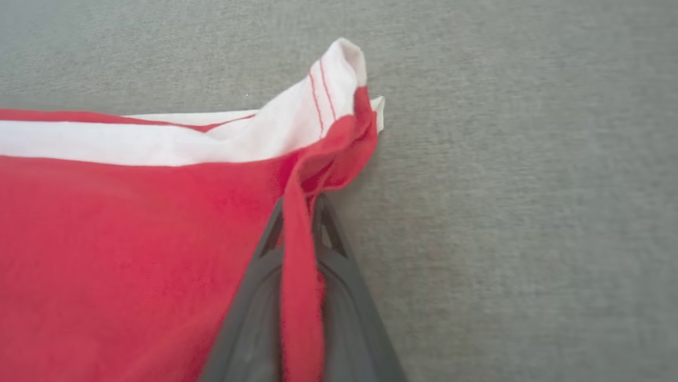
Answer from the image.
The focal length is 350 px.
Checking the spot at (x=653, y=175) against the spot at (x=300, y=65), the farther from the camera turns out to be the spot at (x=300, y=65).
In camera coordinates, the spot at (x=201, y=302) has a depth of 11.3 cm.
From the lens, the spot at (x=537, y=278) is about 11.2 cm away.
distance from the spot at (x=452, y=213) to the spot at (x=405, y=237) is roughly 1.8 cm
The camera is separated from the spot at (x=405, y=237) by 12.2 cm.
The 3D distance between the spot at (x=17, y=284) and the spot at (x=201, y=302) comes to 8.7 cm.
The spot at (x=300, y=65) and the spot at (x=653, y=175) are 14.3 cm apart.
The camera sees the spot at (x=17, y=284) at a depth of 12.9 cm.
